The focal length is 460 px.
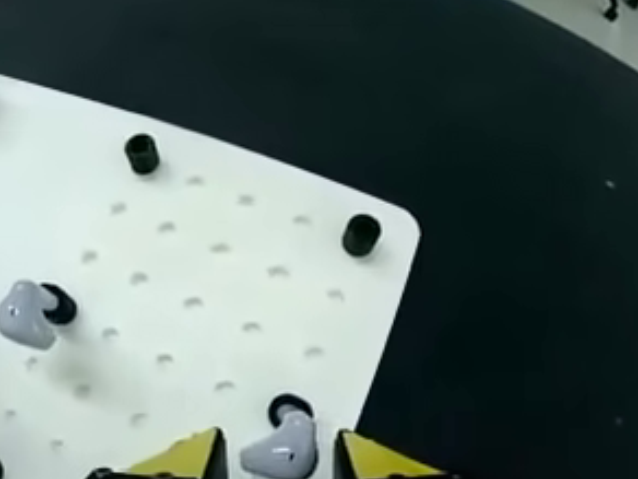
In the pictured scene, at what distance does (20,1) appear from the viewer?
0.677 ft

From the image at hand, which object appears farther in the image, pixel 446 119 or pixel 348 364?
pixel 446 119

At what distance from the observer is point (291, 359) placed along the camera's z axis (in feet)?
0.445

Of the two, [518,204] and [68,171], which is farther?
[518,204]

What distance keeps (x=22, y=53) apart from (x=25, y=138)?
2.78 inches

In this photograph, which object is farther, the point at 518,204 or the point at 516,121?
the point at 516,121

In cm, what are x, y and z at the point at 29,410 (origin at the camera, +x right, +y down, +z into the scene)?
(-9.0, 5.3, 11.7)

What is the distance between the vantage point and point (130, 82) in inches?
7.20

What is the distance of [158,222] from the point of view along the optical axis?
0.149 metres

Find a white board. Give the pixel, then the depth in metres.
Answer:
(195, 248), 0.146 metres

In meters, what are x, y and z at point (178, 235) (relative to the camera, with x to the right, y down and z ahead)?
(-0.046, -0.002, 0.147)

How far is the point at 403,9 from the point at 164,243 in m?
0.177

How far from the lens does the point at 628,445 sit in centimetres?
14.1

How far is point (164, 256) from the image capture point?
0.144 meters

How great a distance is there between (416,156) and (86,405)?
151 mm

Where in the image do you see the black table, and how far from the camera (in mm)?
(577,261), 172 mm

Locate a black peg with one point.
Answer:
[282,403]

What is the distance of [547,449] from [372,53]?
0.184 m

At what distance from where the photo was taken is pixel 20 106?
0.163m

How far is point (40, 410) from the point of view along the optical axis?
11.8 cm
